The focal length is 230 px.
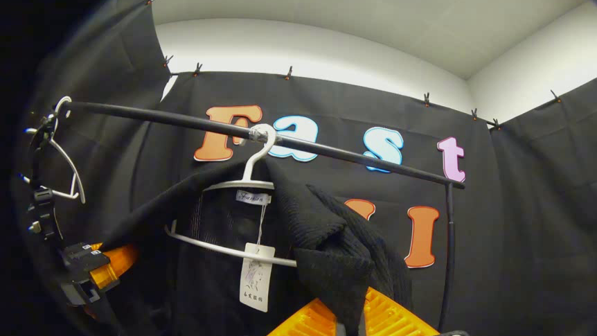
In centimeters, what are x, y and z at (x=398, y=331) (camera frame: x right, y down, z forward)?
(4.2, 8.7, 6.9)

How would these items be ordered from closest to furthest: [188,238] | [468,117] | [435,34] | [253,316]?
[253,316], [188,238], [468,117], [435,34]

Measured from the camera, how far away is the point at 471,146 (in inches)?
37.62

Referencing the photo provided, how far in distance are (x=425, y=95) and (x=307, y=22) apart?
5.324ft

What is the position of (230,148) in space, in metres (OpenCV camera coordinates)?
(-0.299, -0.096, 0.934)

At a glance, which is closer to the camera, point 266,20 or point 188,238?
point 188,238

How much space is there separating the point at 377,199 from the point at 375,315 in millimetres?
811

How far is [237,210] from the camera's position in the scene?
27.2 centimetres

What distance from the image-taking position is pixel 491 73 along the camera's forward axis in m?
1.384

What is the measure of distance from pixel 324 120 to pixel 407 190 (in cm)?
51.0

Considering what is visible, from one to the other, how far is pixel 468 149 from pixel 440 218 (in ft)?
1.636

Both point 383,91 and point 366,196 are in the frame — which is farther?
point 383,91

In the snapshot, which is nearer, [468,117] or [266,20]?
[468,117]

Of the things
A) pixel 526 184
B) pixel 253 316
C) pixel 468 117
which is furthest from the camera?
pixel 468 117

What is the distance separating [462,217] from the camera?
813 mm

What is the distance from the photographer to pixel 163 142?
0.938 m

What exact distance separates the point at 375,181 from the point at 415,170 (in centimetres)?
50.9

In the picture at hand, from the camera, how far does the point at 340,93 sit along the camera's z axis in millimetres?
1038

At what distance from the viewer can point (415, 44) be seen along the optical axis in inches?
65.82

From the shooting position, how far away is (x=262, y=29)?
67.86 inches

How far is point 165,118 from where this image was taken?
0.953 ft

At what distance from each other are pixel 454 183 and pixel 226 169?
45.9cm

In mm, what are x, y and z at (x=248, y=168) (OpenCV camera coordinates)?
(-65, 1, 286)
